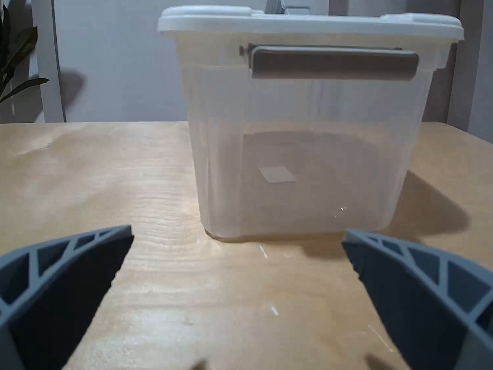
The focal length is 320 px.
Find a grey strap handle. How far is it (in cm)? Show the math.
Position in the image: (269, 62)
Edges: (248, 61), (418, 64)
Apparent size = √((418 − 248)² + (64 − 61)²) = 170 px
True size ≈ 9.6 cm
Distance from the camera = focal length × true size ÷ apparent size = 320 × 9.6 ÷ 170 = 18.1 cm
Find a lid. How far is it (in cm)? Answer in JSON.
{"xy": [217, 19], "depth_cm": 17.9}
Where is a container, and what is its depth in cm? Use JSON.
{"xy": [304, 107], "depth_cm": 20.4}
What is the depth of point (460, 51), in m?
1.588
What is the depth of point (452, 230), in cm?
25.8
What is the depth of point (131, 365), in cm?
14.9
